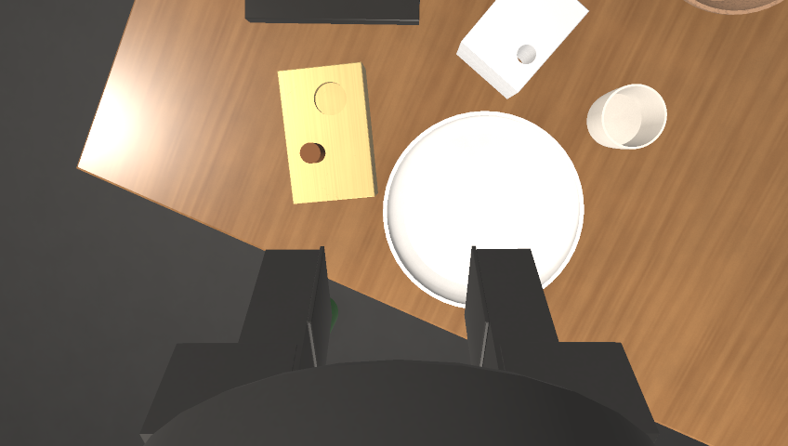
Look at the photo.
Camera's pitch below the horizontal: 82°
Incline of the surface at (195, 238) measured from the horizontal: 0°
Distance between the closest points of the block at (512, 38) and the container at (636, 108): 4.7 centimeters
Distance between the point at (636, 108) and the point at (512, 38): 11.2 centimeters
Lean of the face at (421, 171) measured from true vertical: 89°
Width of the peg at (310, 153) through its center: 1.3 centimeters
